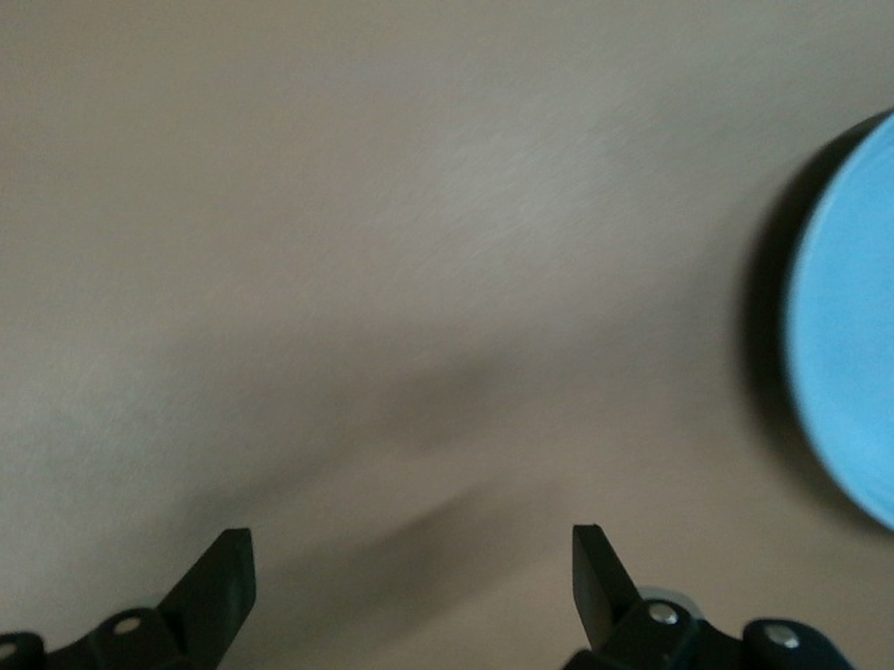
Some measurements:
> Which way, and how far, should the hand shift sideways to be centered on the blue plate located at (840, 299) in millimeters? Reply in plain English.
About 176 millimetres to the right, I think.
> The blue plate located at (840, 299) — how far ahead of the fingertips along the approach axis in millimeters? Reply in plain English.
68 millimetres or so.
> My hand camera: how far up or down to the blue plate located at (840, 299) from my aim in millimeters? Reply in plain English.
About 68 millimetres up.
